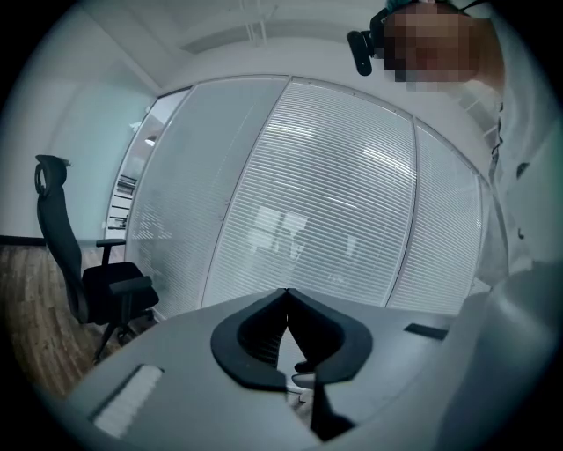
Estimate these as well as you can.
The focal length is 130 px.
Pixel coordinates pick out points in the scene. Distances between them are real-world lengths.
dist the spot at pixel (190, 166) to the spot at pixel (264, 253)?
84.9 cm.
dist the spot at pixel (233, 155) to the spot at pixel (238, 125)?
26.8 cm.
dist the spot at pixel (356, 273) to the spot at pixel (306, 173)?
63.7 cm.
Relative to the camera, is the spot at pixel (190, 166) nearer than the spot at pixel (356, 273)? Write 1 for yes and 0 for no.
0
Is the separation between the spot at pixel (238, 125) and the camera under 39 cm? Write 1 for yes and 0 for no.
0
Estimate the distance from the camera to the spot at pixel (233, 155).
80.1 cm.
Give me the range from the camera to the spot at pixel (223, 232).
76.3 cm.
